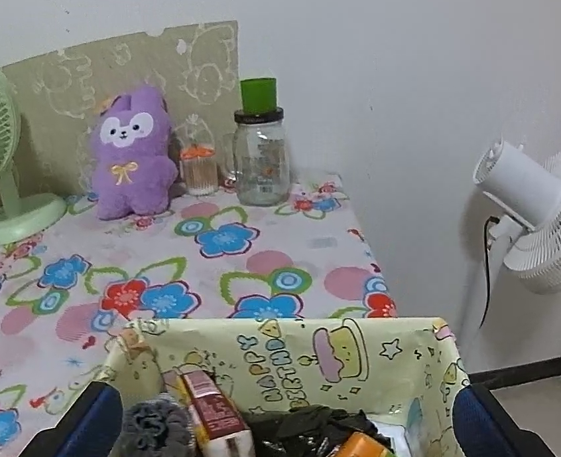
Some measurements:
Input: Give me the range from the camera to the white fan located at 555,221. I need it in cm. Just the number.
Output: 56.2
Input: Give me the range from the camera to the purple plush located at 131,162. I need it in cm. Just the number.
Output: 58.9
Input: Give me the range from the camera to the black bag located at 304,426. I need it in cm. Just the number.
Output: 20.6
